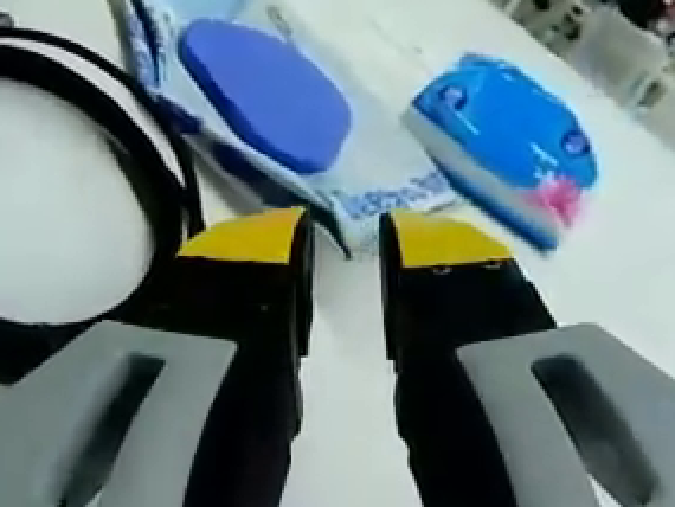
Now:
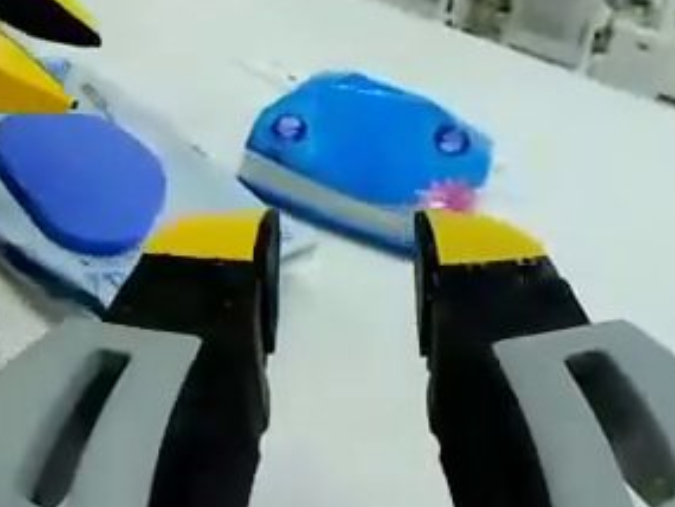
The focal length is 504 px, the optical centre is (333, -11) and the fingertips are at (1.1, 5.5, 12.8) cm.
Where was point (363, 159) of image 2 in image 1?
[506, 141]
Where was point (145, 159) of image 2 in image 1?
[331, 92]
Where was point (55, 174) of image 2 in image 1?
[250, 85]
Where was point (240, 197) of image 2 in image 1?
[409, 149]
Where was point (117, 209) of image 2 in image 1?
[309, 131]
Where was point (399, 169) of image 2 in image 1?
[530, 157]
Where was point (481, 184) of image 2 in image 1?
[588, 186]
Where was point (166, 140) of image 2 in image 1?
[346, 79]
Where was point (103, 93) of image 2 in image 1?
[288, 20]
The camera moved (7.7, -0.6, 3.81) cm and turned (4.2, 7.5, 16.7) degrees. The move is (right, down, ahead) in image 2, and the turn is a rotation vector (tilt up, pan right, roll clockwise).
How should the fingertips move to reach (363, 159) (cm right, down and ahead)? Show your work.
In image 1: (506, 141)
Lens distortion: too large to triangulate
Estimated depth ~ 25.9 cm
Right of the camera ~ 1.6 cm
Down from the camera ~ 9.1 cm
Offset = (right, down, depth) - fingertips = (1.6, 9.1, 25.9) - (1.1, 5.5, 12.8) = (0.5, 3.6, 13.1) cm
If I closed now, would that point be between the fingertips? no
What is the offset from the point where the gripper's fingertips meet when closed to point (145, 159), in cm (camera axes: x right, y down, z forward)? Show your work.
In image 1: (331, 92)
Lens distortion: too large to triangulate
Estimated depth ~ 23.0 cm
Right of the camera ~ -9.4 cm
Down from the camera ~ 8.6 cm
Offset = (right, down, depth) - fingertips = (-9.4, 8.6, 23.0) - (1.1, 5.5, 12.8) = (-10.5, 3.1, 10.2) cm
If I closed now, would that point be between the fingertips? no
